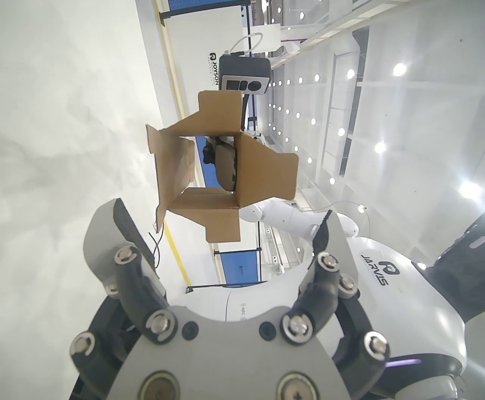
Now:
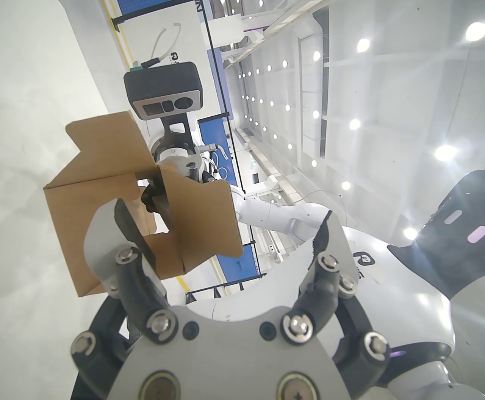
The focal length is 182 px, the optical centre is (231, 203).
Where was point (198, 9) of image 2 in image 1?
[242, 14]
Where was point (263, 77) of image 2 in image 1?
[293, 88]
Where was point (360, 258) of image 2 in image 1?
[386, 267]
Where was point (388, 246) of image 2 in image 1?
[412, 262]
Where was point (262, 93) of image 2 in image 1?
[289, 104]
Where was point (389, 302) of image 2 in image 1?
[409, 311]
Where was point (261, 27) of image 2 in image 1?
[298, 39]
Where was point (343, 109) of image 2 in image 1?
[370, 130]
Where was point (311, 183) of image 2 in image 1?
[326, 200]
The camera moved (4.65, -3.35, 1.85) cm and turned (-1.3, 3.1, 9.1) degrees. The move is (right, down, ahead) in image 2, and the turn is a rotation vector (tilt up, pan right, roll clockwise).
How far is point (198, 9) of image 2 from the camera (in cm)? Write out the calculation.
Match in image 1: (242, 14)
Lens distortion: too large to triangulate
Estimated depth: about 209.9 cm
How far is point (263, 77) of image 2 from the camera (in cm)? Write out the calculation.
Match in image 1: (293, 88)
Lens distortion: small
Without the rotation = (293, 88) rotated by (1.3, -3.1, -9.1) degrees = (264, 76)
Shift in x = 264 - 263 = 1 px, too small to triangulate
Estimated depth: about 653.8 cm
